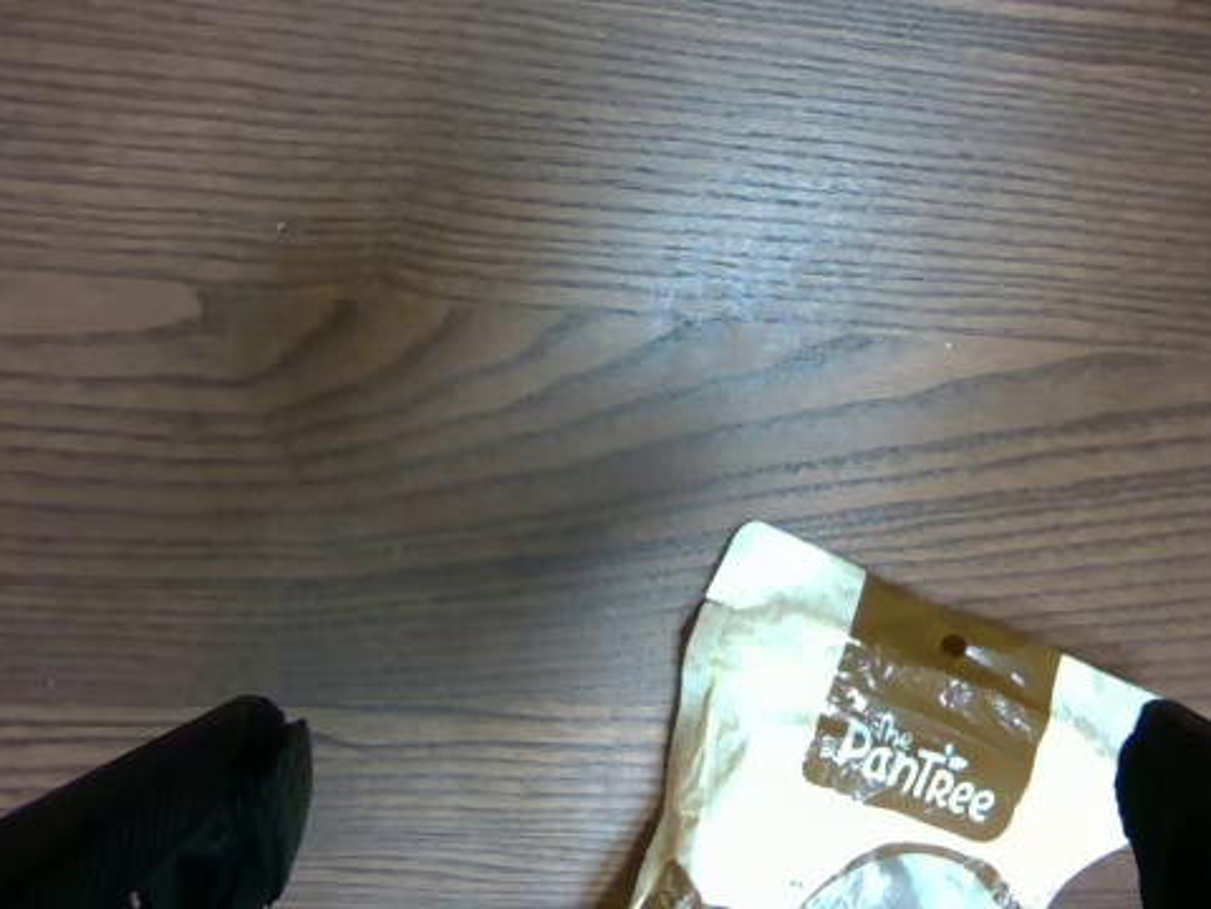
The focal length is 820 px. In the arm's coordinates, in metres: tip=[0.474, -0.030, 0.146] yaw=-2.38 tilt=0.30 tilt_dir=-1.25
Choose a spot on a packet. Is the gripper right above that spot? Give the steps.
Packet: at (896, 743)
Where the gripper would land: (614, 477)
Gap right in the picture ≈ 0.082 m
Gap up in the picture ≈ -0.078 m
Picture right, in the arm's axes = (cos(yaw), sin(yaw)) = (cos(-2.38), sin(-2.38)) = (-0.724, -0.690)
Picture up, in the arm's axes = (-sin(yaw), cos(yaw)) = (0.690, -0.724)
Move = gap right × picture right + gap up × picture up = 0.082 × (-0.724, -0.690) + (-0.078) × (0.690, -0.724) = (-0.113, 0.000) m
Target = tip + move = (0.474, -0.030) + (-0.113, 0.000) = (0.361, -0.030) m
Distance to move = √((-0.113)² + 0.000²) = 0.113 m
Lined up (within 0.02 m)? 0.113 ≥ 0.02, so no
